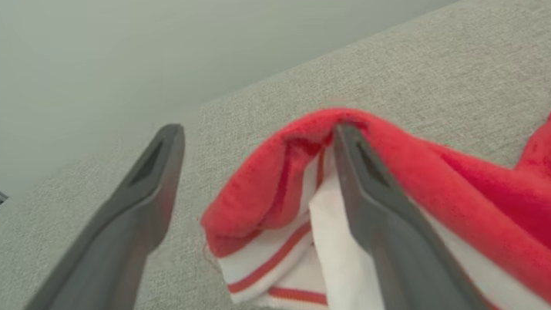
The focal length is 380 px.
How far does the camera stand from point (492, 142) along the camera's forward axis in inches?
7.31

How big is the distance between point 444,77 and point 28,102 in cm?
62.4

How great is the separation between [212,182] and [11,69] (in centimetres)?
49.8

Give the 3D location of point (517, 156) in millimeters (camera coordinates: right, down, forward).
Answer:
(109, 1, 177)

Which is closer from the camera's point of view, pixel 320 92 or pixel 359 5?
pixel 320 92

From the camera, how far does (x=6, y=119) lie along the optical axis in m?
0.60

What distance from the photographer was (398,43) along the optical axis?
27.4cm

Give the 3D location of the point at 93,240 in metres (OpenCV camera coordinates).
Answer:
(-0.033, 0.016, 0.068)

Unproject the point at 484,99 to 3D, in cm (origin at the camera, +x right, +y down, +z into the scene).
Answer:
(11.0, -3.0, 20.4)

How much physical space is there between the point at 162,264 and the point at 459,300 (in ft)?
0.58

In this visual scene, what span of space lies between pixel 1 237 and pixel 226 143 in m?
0.21

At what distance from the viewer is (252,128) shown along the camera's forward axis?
0.26 m

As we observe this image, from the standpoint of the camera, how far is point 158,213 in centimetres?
8.3

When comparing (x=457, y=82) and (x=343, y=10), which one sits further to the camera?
(x=343, y=10)

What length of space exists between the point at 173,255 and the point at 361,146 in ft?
0.49

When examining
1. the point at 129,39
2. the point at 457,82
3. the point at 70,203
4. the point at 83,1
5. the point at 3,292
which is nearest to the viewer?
the point at 457,82

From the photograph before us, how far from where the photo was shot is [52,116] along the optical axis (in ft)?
2.02

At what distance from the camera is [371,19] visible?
22.76 inches

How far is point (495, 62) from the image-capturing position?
218 mm

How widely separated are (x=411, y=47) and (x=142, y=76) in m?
0.45

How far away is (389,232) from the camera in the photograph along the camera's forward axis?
0.08 meters

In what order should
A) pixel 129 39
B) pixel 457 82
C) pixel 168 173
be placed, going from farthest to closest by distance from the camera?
pixel 129 39 → pixel 457 82 → pixel 168 173

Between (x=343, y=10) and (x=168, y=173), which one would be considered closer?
(x=168, y=173)
